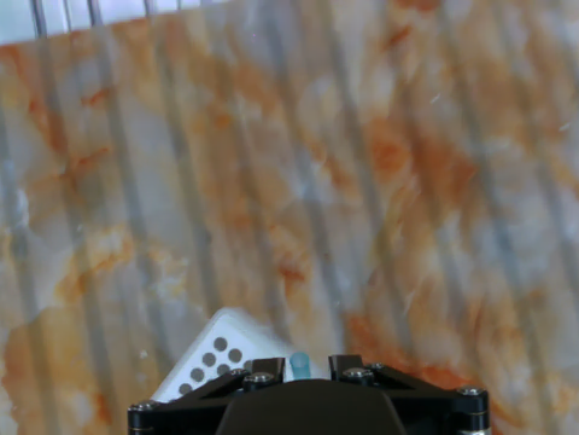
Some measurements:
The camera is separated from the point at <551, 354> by 14 in.
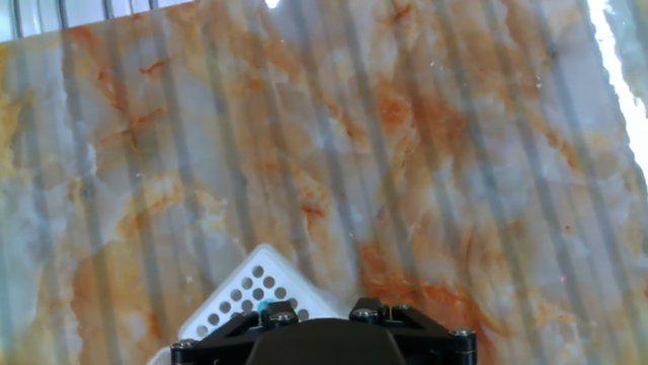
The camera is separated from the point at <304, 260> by 14 in.
